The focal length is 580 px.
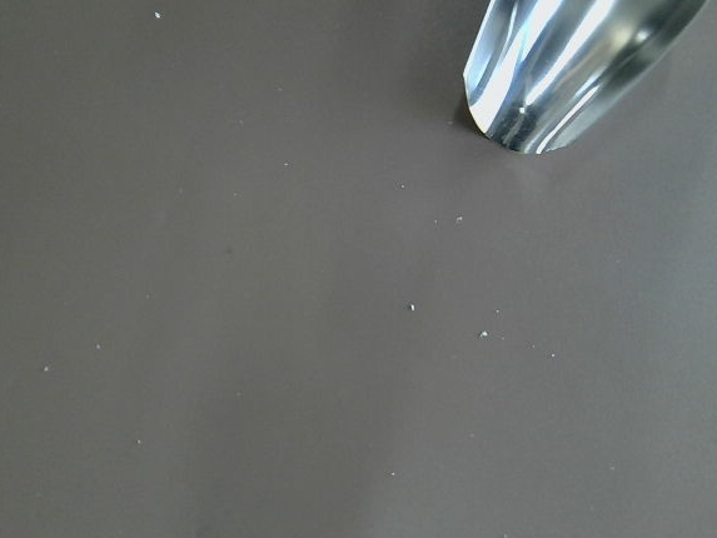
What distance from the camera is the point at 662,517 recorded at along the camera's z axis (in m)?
0.292

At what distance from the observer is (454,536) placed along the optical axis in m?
0.300

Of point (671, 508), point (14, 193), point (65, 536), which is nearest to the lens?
point (671, 508)

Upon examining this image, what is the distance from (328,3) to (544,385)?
0.810 feet

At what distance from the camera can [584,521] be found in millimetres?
295

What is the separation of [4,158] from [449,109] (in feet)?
0.851

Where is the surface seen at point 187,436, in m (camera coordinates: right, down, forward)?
(-0.093, 0.091, 0.318)

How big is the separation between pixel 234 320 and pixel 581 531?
0.213 meters

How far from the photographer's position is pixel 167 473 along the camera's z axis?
31.7 centimetres

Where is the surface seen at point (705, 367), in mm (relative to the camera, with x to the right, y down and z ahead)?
(181, 51, 297)

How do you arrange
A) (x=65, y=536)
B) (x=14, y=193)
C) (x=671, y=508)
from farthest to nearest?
(x=14, y=193) > (x=65, y=536) > (x=671, y=508)

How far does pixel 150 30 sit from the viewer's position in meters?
0.343

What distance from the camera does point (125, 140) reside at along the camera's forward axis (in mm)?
337

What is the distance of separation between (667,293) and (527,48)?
0.491 ft

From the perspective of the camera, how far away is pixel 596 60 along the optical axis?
297 mm

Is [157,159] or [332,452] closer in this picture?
[332,452]

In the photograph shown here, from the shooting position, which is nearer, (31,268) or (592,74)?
(592,74)

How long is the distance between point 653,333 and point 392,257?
0.473 ft

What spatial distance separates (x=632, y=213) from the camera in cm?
30.8

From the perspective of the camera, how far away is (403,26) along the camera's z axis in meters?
0.330

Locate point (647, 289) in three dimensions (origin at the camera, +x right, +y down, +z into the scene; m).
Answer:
(0.154, 0.011, 0.304)

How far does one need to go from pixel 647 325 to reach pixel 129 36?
33.5 cm
